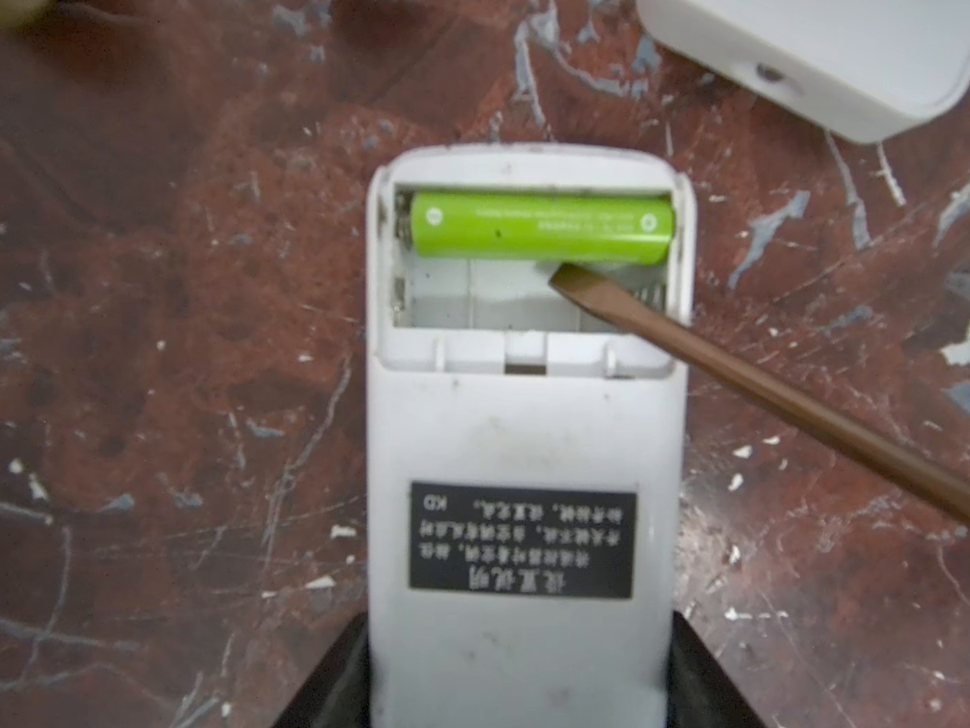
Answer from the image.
1. I'd like to know the distance between the remote control at (x=526, y=421) and the seated battery at (x=540, y=229).
(A) 7 cm
(B) 3 cm
(C) 4 cm
(D) 10 cm
B
2. What's the end-to-end length of the seated battery?
(A) 4 cm
(B) 2 cm
A
